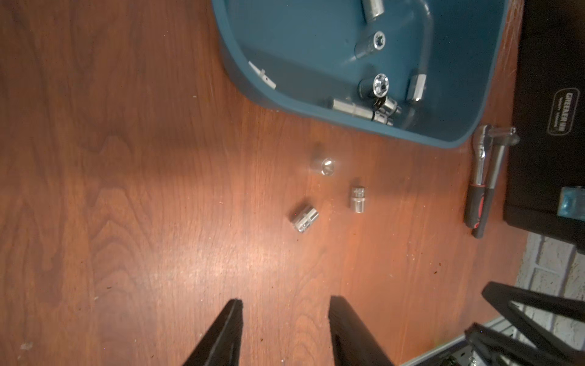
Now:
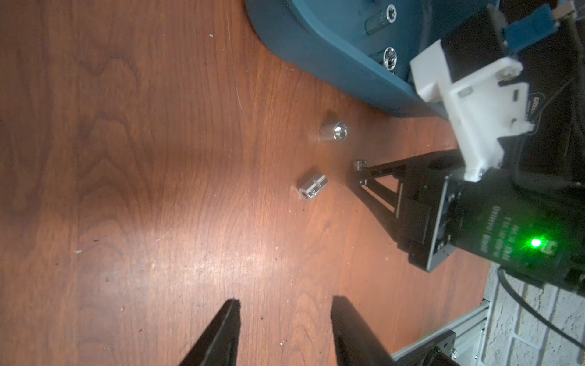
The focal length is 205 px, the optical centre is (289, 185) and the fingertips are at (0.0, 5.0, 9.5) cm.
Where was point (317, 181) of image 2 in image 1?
[308, 215]
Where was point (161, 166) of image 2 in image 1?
[158, 220]
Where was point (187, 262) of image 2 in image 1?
[188, 297]
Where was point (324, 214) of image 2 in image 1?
[319, 241]
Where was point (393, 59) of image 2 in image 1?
[385, 85]
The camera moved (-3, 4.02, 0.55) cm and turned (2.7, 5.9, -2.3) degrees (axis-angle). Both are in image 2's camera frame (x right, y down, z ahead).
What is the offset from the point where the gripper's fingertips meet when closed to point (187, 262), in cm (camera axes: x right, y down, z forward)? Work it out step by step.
In image 1: (188, 297)
Lens distortion: small
Without the rotation = (188, 297) rotated by (-2.7, -5.9, 2.3) degrees = (152, 312)
Parallax in y = 312 - 262 = 50 px
Pixels from centre = 312 - 185 = 127 px
Depth = (focal length * move down - pixels from centre * move ahead) / parallax = (205 * 4.02 - 127 * 0.55) / 50 = (824.1 - 69.85) / 50 = 754.25 / 50 = 15.1 cm
Right of the camera: about -7.5 cm
Down from the camera: about 5.3 cm
From the fingertips = (right, down, depth) - fingertips = (-7.5, 5.3, 15.1) - (0.0, 5.0, 9.5) = (-7.5, 0.3, 5.6) cm
Between the fingers? no
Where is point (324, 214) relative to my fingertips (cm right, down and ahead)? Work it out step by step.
In image 1: (319, 241)
Lens distortion: small, but non-square pixels can throw off triangulation
Depth: about 22.0 cm
Right of the camera: about 3.8 cm
Down from the camera: about 2.9 cm
From the fingertips = (right, down, depth) - fingertips = (3.8, 2.9, 22.0) - (0.0, 5.0, 9.5) = (3.8, -2.1, 12.5) cm
Between the fingers? no
